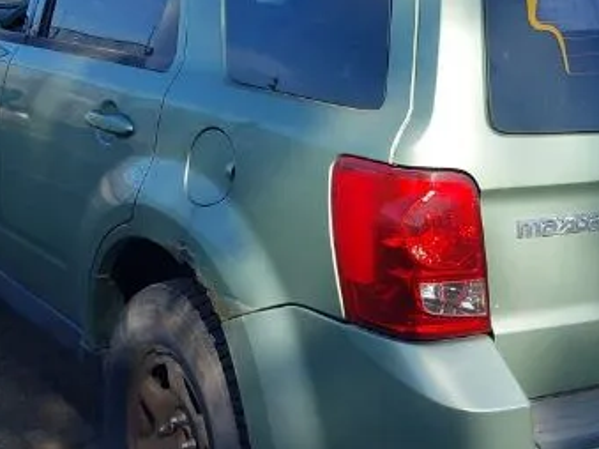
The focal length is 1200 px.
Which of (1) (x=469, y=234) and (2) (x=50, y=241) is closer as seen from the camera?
(1) (x=469, y=234)

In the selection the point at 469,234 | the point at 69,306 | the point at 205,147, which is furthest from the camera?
the point at 69,306

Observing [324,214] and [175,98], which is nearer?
[324,214]

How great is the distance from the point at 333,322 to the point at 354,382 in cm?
13

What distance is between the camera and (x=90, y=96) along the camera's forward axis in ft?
11.0

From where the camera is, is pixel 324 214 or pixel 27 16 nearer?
pixel 324 214

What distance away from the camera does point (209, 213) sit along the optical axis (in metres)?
2.77

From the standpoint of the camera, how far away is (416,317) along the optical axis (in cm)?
237

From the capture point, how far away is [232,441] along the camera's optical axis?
2761mm

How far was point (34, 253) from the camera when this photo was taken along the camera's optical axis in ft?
12.4

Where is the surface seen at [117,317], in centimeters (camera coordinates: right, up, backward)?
(-51, -26, -340)

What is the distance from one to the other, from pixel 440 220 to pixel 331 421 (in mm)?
491

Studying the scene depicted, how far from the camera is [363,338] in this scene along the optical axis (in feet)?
7.94

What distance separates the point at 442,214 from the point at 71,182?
4.69 ft

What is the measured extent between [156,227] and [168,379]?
1.31 feet

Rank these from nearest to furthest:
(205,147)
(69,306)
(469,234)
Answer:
1. (469,234)
2. (205,147)
3. (69,306)

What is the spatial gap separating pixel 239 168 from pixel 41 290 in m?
1.30

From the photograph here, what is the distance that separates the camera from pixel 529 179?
93.2 inches

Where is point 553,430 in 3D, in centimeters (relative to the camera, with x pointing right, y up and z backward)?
(51, -41, -243)

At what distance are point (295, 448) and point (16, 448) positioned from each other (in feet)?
5.49

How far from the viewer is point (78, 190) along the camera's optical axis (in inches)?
134

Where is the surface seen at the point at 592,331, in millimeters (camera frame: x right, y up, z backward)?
(609, -221, -2484)

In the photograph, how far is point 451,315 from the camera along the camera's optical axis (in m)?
2.38
